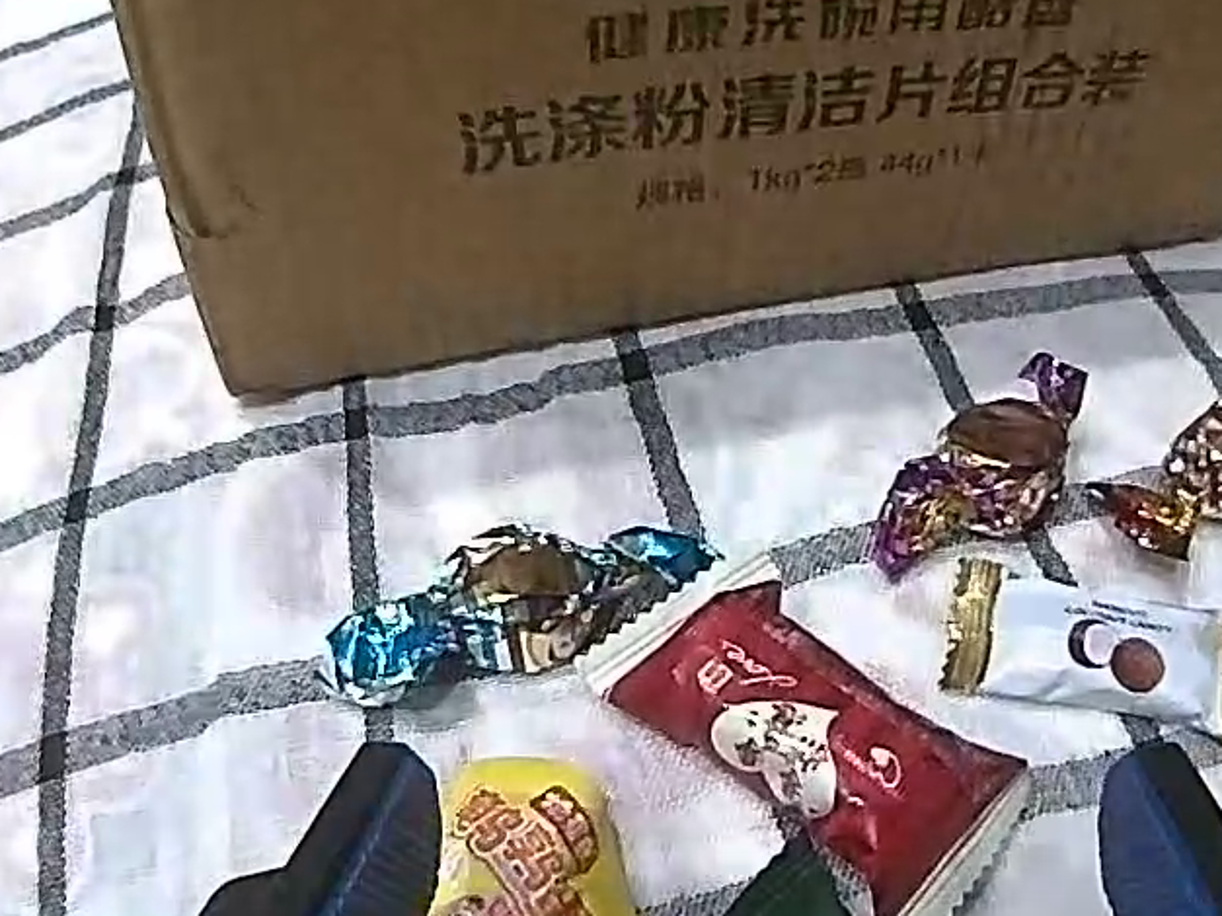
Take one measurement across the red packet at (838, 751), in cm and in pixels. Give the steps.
Actual span ≈ 6.3 cm
Edges: (665, 605), (983, 874)
Span in the image = √((983 − 665)² + (874 − 605)²) = 417 px
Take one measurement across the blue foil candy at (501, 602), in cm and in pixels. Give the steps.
Actual span ≈ 6.4 cm
Edges: (329, 640), (714, 557)
Span in the image = √((714 − 329)² + (640 − 557)²) = 394 px
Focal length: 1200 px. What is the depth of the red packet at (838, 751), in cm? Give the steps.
Depth = focal length × actual span / span in the image = 1200 × 6.3 / 417 = 18.1 cm
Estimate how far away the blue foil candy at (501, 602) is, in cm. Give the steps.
Depth = focal length × actual span / span in the image = 1200 × 6.4 / 394 = 19.5 cm
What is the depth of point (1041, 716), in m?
0.19
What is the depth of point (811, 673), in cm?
17.5
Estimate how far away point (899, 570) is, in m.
0.21
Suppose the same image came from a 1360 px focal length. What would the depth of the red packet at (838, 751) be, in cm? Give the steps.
Depth = focal length × actual span / span in the image = 1360 × 6.3 / 417 = 20.5 cm
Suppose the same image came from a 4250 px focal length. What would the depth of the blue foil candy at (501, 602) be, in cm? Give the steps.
Depth = focal length × actual span / span in the image = 4250 × 6.4 / 394 = 69.0 cm
